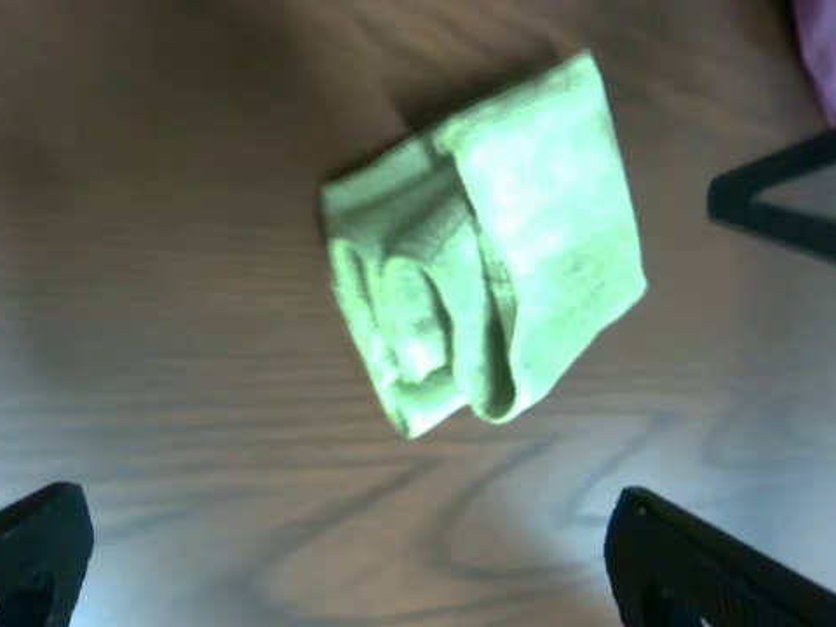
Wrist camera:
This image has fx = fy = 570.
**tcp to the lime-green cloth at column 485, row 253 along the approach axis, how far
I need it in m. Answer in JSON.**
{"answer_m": 0.140}

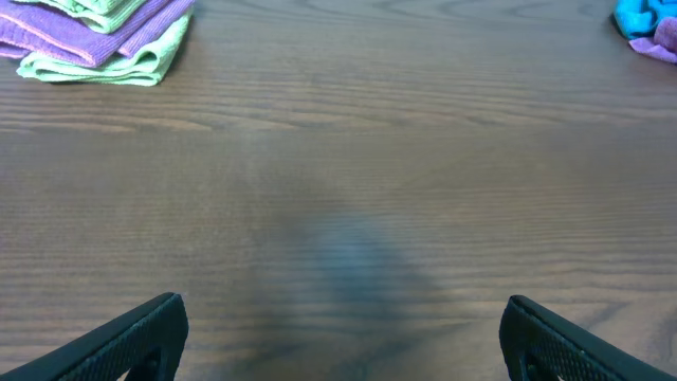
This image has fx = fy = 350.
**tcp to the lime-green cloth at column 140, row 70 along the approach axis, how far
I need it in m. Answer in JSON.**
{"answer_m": 0.255}

